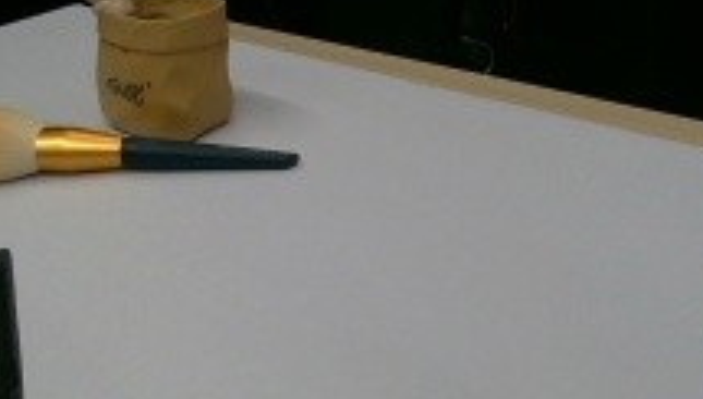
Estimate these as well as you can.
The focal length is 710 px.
checking depth order, pixel [348, 34] or the brush at [93, 152] nearer the camera? Return JSON. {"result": "brush at [93, 152]"}
I need to know: is pixel [367, 315] over 60 cm from the camera? Return JSON. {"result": false}
Between pixel [652, 390] and pixel [390, 14], which is nearer the lens? Return JSON. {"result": "pixel [652, 390]"}
